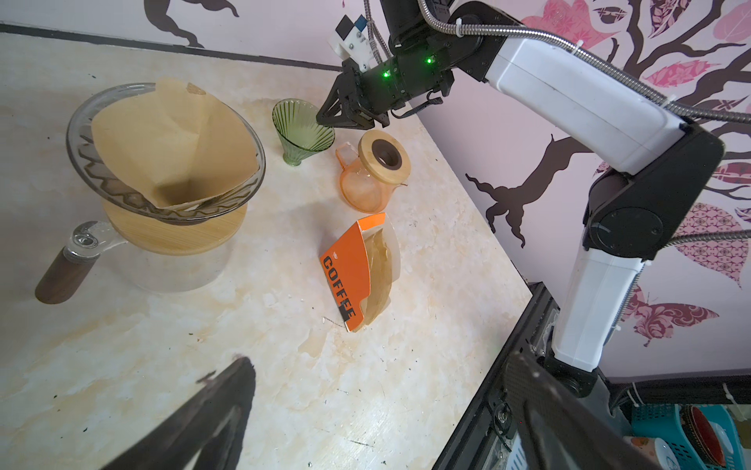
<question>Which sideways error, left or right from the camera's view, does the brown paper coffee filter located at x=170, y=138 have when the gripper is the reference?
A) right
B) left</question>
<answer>B) left</answer>
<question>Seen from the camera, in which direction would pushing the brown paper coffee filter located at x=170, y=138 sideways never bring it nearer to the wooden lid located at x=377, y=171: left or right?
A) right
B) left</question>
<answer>B) left</answer>
